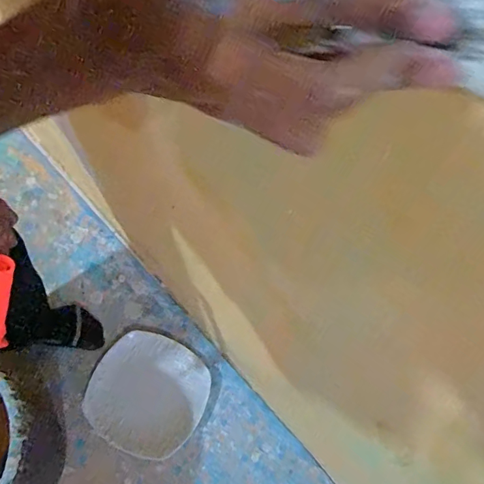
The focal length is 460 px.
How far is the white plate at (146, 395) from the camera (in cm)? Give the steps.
Opposite edges: (176, 340), (121, 451)
Physical size: about 25.5 cm
Apparent size = sqrt((176 - 121)^2 + (451 - 340)^2) = 124 px
Distance from the camera = focal length * physical size / apparent size = 460 * 25.5 / 124 = 94.6 cm
